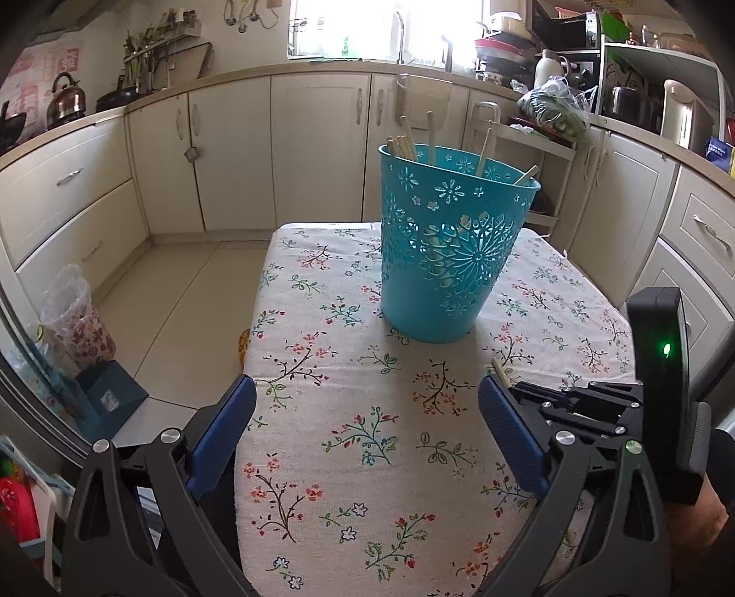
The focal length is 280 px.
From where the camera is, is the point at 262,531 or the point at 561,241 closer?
the point at 262,531

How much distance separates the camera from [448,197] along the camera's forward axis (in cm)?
16.9

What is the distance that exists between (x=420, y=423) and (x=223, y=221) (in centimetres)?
125.2

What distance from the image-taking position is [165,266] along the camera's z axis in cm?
105.5

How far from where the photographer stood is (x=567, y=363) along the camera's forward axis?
9.51 inches

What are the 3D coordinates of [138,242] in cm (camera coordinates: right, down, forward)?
(-113.9, -27.9, 105.7)

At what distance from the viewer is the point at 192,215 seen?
1.104 m

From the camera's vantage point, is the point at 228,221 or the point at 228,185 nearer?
the point at 228,185

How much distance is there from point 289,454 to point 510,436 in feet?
0.473

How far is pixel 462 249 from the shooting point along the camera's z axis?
0.192 metres

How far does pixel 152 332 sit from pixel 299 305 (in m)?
0.823

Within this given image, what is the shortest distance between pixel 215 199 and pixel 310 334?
1117mm

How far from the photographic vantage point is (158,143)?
851mm

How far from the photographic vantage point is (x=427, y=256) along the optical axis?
0.673 ft

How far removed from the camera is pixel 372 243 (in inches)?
15.62

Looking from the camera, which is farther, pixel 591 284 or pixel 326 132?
pixel 326 132

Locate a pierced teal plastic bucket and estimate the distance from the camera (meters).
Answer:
(453, 257), 0.198 meters

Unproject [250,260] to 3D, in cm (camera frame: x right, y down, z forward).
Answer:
(-48.2, -15.8, 110.6)
